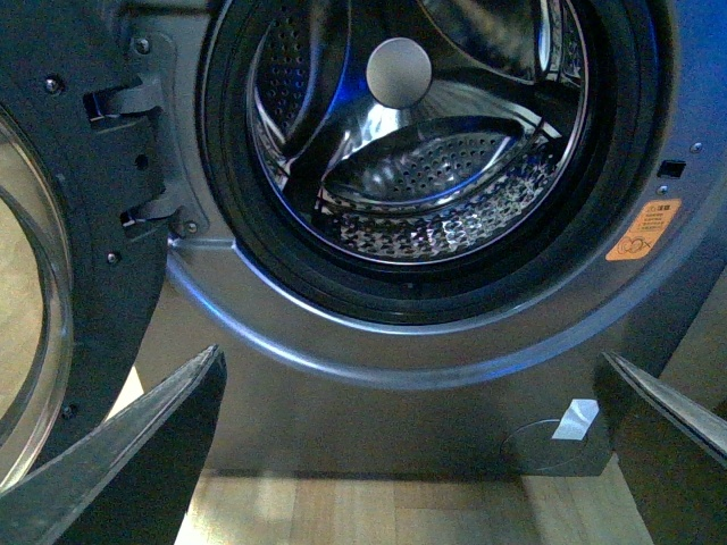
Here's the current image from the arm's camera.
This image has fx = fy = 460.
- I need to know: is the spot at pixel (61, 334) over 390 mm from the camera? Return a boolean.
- False
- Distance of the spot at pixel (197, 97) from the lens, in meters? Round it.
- 0.35 m.
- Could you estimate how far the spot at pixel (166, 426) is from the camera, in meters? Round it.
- 0.07 m.
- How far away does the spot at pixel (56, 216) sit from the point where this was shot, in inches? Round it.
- 11 in.
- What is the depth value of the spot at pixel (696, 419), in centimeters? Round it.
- 7 cm.
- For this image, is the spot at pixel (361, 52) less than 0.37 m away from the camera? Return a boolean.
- False
